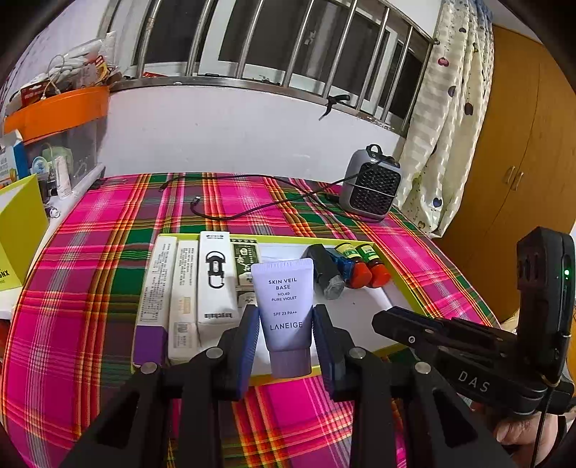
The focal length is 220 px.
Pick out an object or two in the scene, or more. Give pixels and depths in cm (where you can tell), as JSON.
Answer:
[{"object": "wooden wardrobe", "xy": [511, 151]}, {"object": "tube", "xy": [286, 310], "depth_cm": 11.8}]

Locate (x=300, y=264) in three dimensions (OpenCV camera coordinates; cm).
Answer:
(0.8, 0.7, 12.8)

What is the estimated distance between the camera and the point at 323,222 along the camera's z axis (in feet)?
1.229

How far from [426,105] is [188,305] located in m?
0.974

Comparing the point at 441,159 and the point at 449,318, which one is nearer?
the point at 449,318

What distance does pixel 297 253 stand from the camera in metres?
0.269

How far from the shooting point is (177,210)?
310 mm

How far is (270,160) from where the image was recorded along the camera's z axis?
2.123 feet

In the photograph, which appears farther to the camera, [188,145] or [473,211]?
[473,211]

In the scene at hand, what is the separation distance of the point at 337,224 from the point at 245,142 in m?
0.396

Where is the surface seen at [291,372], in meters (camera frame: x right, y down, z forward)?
(0.004, 0.067, 0.111)

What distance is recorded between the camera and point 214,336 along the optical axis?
14.3cm

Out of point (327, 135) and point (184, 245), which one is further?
point (327, 135)

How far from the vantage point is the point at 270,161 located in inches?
25.44

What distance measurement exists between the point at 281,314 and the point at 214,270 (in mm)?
83

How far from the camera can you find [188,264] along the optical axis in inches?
7.33

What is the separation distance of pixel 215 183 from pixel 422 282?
419mm

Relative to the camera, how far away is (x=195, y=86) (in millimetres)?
420
